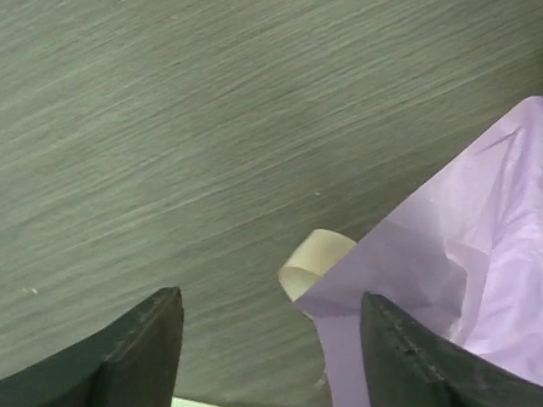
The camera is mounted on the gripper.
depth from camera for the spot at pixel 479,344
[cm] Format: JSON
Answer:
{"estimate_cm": 19.1}
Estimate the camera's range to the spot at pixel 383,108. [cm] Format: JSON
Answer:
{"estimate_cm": 29.4}
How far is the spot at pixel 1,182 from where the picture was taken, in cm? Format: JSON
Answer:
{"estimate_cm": 32.1}
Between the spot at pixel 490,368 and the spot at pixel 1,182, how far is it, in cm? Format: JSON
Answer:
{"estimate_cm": 31.1}
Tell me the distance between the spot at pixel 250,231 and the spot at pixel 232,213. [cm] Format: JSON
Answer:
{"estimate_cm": 1.5}
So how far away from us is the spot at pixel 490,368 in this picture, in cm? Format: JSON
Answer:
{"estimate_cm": 8.7}
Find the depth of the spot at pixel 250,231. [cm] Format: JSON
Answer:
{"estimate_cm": 29.3}
